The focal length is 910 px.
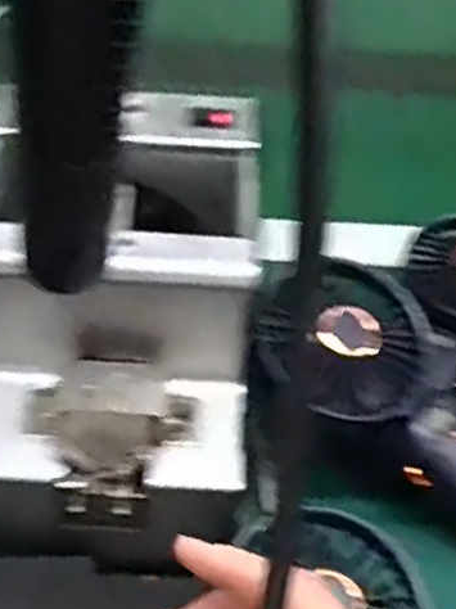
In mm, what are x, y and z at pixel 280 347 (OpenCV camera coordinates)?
(24, 21, 424)

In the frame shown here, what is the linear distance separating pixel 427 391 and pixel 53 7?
286 mm

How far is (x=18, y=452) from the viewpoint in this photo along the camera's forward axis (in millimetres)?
382

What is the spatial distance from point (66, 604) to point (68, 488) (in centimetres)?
5.1

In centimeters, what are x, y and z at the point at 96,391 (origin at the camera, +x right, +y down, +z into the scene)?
(-5.5, 3.6, 37.5)

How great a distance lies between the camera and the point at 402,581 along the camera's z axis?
1.265 ft

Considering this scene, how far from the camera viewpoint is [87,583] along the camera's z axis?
15.37 inches

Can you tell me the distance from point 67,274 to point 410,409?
20.3cm

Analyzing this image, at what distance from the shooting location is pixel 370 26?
1166 mm

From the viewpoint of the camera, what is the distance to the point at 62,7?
0.229m

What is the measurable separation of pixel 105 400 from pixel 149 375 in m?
0.026

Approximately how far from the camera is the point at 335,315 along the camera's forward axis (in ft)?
1.437

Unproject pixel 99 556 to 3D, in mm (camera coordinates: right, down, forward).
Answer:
(-58, 115, 402)

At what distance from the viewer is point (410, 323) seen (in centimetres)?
46.1

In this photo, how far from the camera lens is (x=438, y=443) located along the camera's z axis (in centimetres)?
44.0

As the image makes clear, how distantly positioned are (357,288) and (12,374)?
17.0cm

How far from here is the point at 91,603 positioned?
38.4cm

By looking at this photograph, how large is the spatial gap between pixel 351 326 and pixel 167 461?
118 mm
